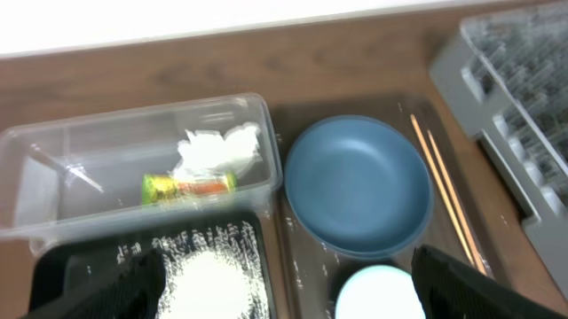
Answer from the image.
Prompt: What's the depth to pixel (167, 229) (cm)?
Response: 39.5 centimeters

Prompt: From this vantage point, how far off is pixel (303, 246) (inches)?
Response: 15.6 inches

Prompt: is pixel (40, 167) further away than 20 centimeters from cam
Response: yes

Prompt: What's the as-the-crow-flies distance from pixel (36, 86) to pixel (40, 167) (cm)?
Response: 20.5 centimeters

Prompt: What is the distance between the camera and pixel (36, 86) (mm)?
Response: 487 millimeters

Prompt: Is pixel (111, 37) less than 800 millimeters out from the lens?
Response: yes

